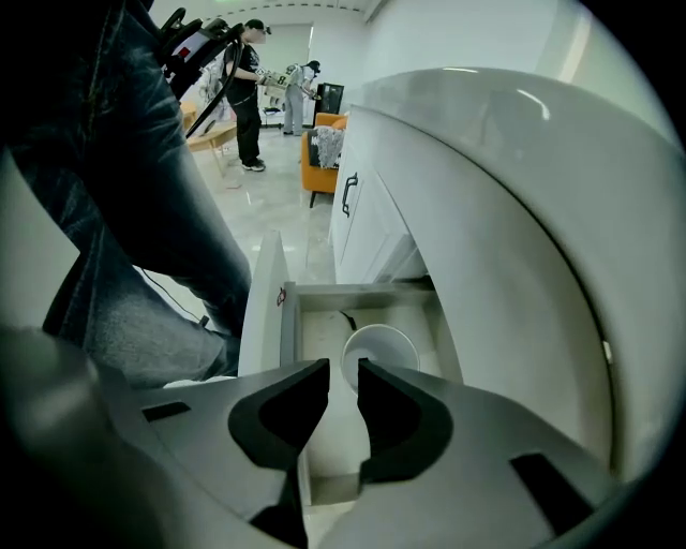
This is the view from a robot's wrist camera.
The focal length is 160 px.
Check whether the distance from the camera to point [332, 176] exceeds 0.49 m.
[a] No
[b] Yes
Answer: [b]
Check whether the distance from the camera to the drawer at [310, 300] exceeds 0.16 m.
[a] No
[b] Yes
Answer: [b]
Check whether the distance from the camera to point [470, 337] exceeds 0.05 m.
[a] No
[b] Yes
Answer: [b]
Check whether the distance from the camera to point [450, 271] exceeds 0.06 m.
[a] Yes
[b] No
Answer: [a]
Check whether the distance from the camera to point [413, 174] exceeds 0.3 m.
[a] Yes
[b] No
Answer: [b]
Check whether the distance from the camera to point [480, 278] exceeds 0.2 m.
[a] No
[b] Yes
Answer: [a]
